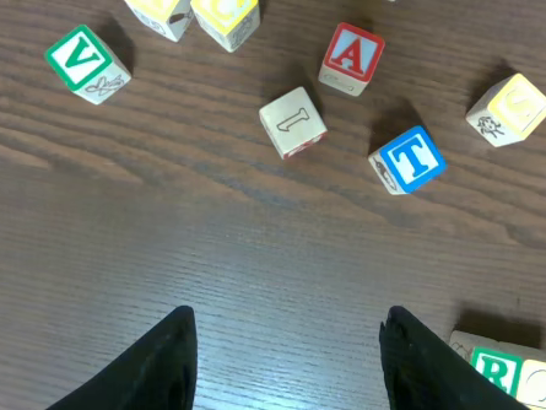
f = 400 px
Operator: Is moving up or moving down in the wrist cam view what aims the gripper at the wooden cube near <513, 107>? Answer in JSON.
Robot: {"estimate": "up"}
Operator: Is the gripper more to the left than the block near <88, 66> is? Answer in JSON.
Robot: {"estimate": false}
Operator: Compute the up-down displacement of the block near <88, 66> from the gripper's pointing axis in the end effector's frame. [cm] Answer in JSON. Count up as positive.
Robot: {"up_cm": 3.5}
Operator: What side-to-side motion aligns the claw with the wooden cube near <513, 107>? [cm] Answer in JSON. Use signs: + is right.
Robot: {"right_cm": 13.3}
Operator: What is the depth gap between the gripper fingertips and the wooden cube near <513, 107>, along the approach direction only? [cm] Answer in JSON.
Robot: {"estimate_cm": 16.0}
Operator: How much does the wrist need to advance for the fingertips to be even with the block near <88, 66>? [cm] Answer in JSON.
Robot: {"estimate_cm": 16.5}
